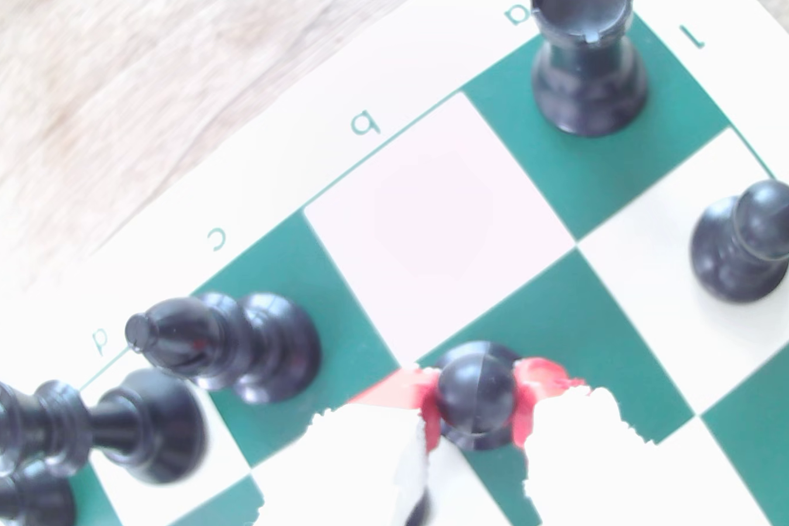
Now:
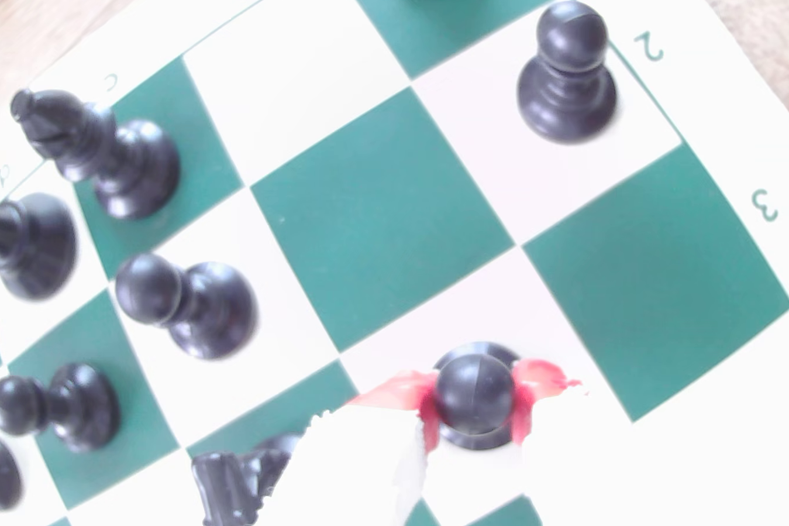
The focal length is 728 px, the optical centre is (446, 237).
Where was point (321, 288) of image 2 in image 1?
[499, 473]
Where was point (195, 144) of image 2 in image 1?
[334, 318]
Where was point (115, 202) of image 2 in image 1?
[251, 390]
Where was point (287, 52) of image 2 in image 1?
[429, 208]
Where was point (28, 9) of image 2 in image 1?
[94, 137]
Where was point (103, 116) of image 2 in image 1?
[230, 311]
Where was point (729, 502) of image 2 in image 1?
out of view
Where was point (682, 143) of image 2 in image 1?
out of view
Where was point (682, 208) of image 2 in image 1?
out of view
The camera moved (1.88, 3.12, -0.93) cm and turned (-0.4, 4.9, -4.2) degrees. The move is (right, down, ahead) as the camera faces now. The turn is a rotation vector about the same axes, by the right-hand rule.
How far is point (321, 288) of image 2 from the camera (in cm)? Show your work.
Same point in image 1: (499, 473)
Lens distortion: too large to triangulate
Depth ≈ 13.0 cm
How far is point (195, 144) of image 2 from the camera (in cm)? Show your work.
Same point in image 1: (334, 318)
Lens distortion: too large to triangulate
Depth ≈ 14.0 cm
